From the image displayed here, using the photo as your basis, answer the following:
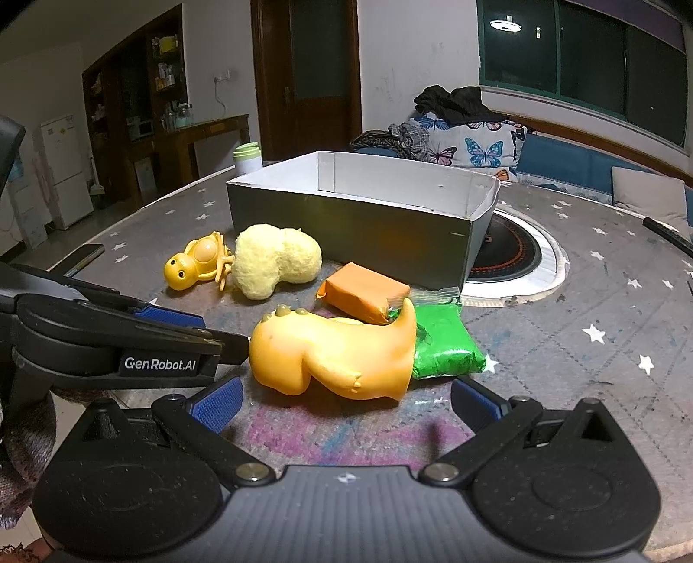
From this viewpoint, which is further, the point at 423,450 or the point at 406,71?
the point at 406,71

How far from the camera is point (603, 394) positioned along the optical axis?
0.166 metres

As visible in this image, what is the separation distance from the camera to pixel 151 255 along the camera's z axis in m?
0.369

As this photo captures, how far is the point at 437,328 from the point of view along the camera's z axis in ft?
0.657

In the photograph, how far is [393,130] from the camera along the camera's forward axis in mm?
1567

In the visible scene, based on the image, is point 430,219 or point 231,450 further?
point 430,219

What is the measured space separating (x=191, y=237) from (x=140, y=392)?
0.888 feet

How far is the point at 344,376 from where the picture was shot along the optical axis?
0.159 m

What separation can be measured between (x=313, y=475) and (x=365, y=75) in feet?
7.609

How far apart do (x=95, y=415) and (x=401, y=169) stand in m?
0.440

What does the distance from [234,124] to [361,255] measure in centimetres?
244.2

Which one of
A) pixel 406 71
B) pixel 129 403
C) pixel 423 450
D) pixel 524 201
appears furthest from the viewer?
pixel 406 71

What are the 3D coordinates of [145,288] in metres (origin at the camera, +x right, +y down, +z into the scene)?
(-0.218, -0.011, 0.302)

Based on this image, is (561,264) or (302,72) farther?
(302,72)

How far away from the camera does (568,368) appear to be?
19.0cm

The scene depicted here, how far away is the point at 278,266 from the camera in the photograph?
0.267 metres

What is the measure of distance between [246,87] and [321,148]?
0.833m

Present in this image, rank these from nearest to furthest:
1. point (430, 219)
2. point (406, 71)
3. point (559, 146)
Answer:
point (430, 219), point (559, 146), point (406, 71)

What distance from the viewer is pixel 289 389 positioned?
6.75 inches

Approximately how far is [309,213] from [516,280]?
0.714 ft

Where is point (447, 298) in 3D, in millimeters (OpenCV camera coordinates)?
(87, 0, 268)

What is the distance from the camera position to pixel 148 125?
3.209 meters

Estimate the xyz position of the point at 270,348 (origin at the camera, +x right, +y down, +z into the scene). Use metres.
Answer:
(-0.039, 0.026, 0.165)
